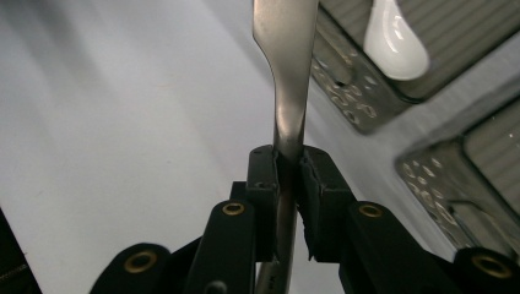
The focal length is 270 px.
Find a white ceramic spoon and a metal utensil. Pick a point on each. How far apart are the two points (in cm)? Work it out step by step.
White ceramic spoon: pixel (394, 48), depth ≈ 19.9 cm
Metal utensil: pixel (283, 17), depth ≈ 8.6 cm
Offset across the image ≈ 9.9 cm
Depth offset = 19.9 − 8.6 = 11.3 cm
Distance = √(offset across the image² + depth offset²) = √(9.9² + 11.3²) = 15.0 cm
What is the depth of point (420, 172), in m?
0.18
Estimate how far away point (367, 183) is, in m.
0.20
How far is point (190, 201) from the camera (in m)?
0.20
